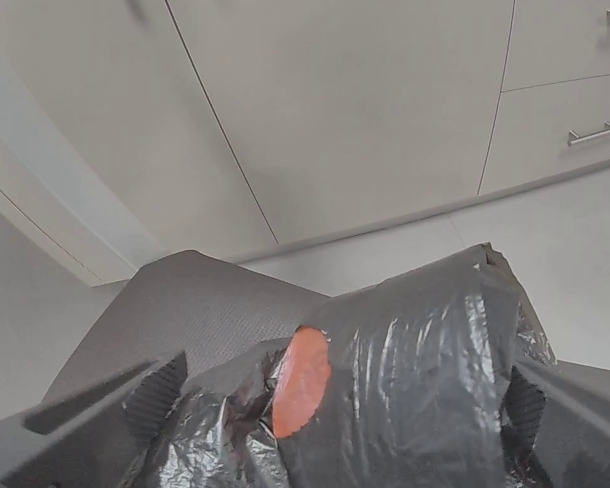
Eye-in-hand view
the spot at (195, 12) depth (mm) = 262
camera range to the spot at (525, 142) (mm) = 455
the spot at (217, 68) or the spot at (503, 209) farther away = spot at (503, 209)
